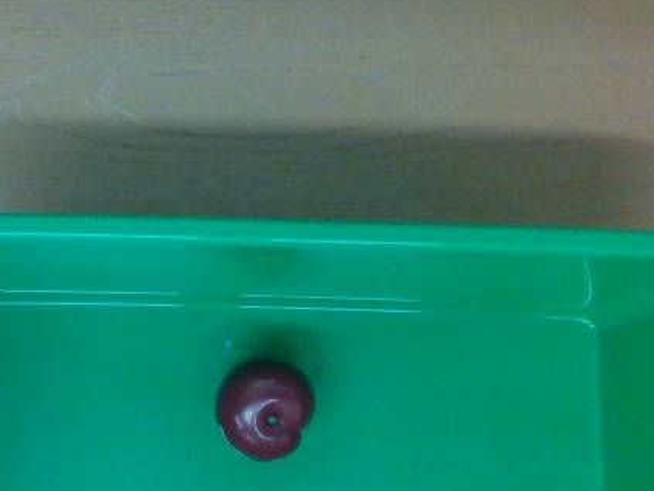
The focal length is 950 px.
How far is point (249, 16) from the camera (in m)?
0.560
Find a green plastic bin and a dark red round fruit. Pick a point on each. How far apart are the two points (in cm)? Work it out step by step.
Green plastic bin: pixel (38, 361), depth ≈ 53.0 cm
Dark red round fruit: pixel (266, 403), depth ≈ 47.9 cm
Gap in the image plane ≈ 12.4 cm
Depth gap = 53.0 - 47.9 = 5.1 cm
Distance = √(gap in the image plane² + depth gap²) = √(12.4² + 5.1²) = 13.4 cm
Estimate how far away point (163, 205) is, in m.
0.546
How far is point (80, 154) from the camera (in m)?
0.550
